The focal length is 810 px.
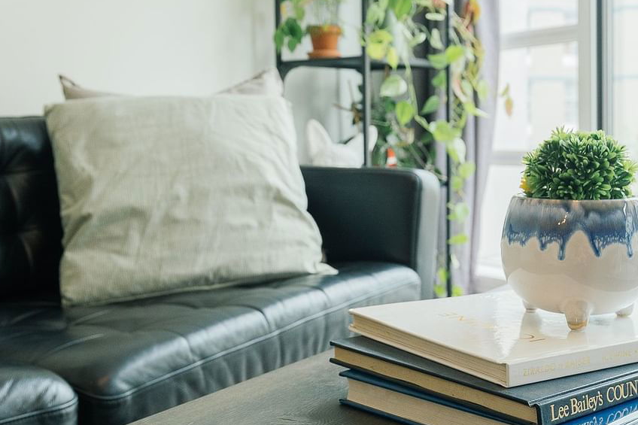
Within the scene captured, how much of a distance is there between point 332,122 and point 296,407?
2.31 metres

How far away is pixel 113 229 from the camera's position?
5.40ft

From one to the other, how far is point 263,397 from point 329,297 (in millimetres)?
820

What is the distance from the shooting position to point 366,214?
202 centimetres

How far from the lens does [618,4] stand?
9.22 ft

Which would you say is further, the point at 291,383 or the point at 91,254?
the point at 91,254

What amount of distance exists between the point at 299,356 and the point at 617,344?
0.89 metres

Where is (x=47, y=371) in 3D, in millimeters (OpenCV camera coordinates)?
(-407, 237, 1222)

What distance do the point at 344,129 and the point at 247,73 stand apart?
1.79 ft

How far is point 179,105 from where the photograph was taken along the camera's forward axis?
1804 mm

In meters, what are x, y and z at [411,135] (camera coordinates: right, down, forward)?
(0.33, -0.28, 2.88)

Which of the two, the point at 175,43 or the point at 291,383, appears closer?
the point at 291,383

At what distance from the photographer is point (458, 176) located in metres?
2.85

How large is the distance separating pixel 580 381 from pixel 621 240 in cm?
17

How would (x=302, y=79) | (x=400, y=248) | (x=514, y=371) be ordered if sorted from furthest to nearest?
(x=302, y=79), (x=400, y=248), (x=514, y=371)

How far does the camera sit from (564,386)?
0.69 meters

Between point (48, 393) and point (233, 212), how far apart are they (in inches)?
26.3

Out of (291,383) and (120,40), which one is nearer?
(291,383)

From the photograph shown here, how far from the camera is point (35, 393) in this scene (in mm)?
1148

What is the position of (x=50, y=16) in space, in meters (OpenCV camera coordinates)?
(-0.73, -0.53, 2.15)

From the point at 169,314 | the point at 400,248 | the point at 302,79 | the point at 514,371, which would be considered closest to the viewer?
the point at 514,371

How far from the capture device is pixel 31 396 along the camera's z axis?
1.14 meters

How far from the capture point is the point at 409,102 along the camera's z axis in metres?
2.72
